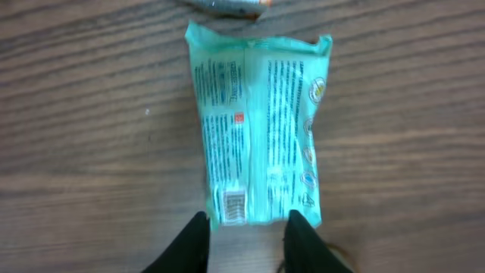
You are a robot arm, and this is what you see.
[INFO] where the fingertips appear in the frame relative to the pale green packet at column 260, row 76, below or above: Below.
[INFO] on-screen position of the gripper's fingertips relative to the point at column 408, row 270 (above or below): Above.
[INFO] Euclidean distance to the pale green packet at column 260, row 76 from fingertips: 0.07 m.
